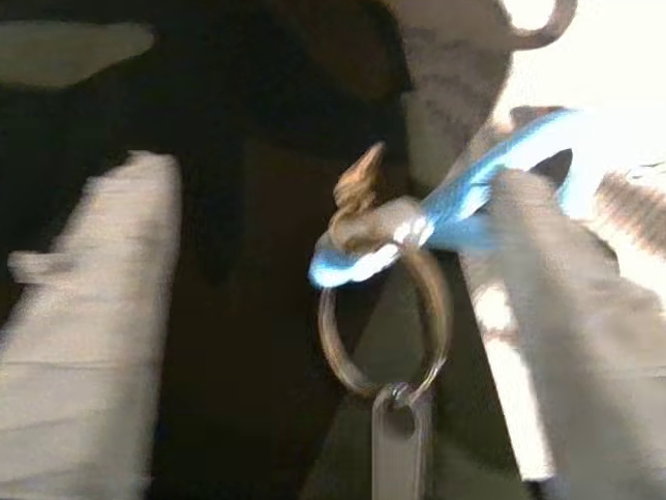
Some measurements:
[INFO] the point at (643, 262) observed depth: 33 cm
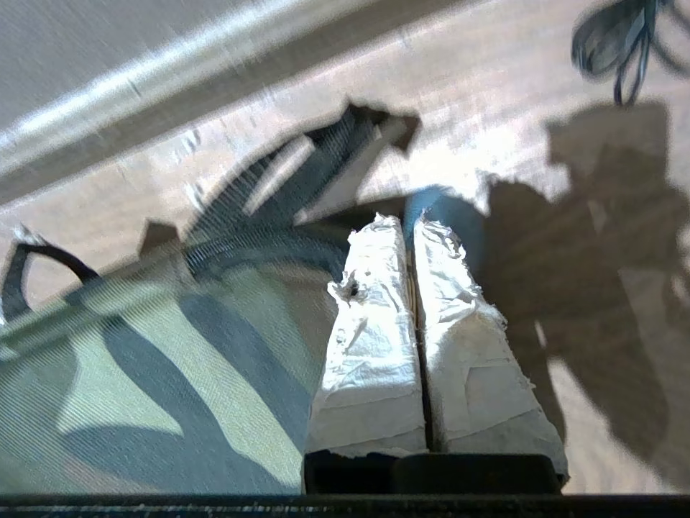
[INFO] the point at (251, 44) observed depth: 29 cm
